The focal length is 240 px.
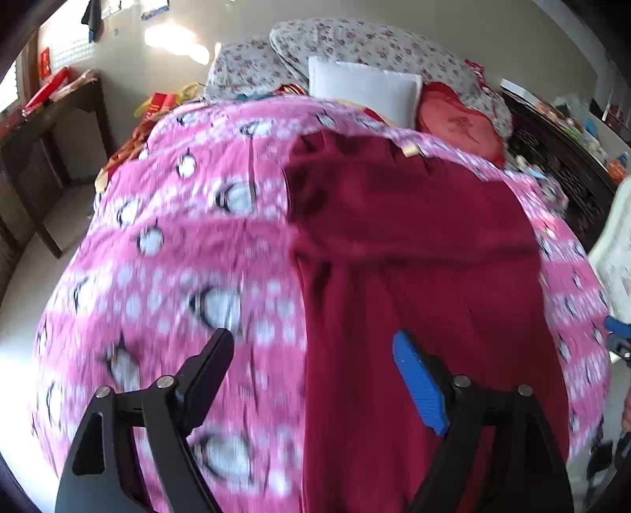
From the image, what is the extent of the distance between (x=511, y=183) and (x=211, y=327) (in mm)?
698

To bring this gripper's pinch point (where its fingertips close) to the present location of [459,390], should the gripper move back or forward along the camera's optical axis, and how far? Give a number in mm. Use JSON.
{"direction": "back", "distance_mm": 67}

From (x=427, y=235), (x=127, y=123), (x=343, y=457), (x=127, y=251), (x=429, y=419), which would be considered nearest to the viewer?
(x=429, y=419)

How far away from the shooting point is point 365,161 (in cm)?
27.0

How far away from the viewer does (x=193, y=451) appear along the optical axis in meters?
0.131

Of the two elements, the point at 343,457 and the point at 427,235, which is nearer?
the point at 343,457

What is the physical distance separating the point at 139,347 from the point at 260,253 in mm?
154

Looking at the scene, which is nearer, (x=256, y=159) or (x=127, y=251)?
(x=127, y=251)

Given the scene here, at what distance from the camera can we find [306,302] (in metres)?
0.220

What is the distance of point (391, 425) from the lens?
0.162 meters

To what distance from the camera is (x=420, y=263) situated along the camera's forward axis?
25.3 centimetres

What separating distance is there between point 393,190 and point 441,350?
0.200 meters

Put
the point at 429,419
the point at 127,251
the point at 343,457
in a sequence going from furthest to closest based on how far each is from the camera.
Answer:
the point at 127,251, the point at 343,457, the point at 429,419

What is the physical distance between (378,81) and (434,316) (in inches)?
30.45

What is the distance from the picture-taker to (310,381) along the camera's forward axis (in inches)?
7.09

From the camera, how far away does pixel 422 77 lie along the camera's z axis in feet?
2.084

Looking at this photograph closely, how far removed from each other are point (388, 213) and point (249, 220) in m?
0.160

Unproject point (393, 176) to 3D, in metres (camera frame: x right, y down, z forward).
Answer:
(0.107, -0.119, 0.296)

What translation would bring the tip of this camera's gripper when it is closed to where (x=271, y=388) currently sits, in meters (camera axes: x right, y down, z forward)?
(-0.034, 0.067, 0.049)

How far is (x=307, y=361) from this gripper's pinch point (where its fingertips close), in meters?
0.077

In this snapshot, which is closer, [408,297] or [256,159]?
[408,297]

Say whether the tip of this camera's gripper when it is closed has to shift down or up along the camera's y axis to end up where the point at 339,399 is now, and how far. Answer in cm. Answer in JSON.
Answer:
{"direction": "down", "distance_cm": 7.3}

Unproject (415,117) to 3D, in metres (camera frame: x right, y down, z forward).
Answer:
(0.366, -0.532, 0.700)

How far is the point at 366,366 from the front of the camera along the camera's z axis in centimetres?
19.1

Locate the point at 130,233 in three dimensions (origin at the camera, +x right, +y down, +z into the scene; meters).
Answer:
(-0.215, -0.038, 0.223)

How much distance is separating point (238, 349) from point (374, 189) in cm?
23.1

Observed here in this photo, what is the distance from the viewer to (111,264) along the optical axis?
0.640 feet
